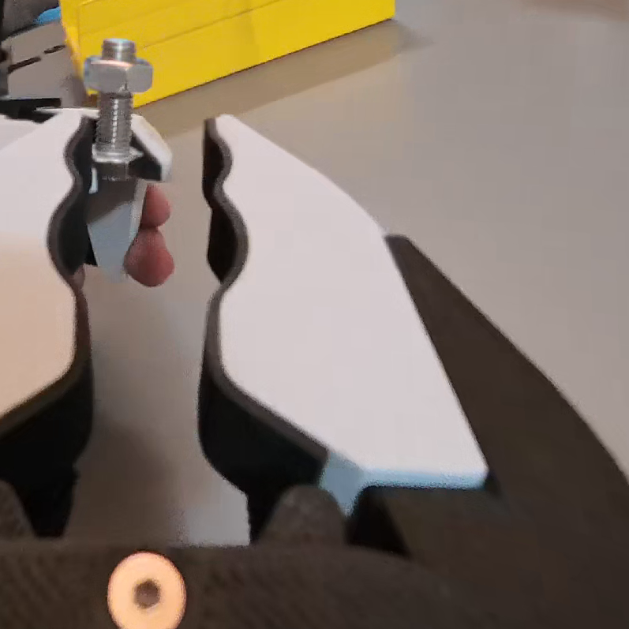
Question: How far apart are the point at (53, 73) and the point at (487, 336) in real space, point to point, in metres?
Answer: It comes to 0.706m.

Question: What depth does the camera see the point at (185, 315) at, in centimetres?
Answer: It's roughly 29.6cm from the lens.

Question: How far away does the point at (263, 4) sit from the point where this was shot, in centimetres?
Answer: Close to 49.1cm.

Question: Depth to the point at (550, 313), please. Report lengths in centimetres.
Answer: I'd say 27.3cm.

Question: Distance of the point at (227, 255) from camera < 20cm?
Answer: Yes.

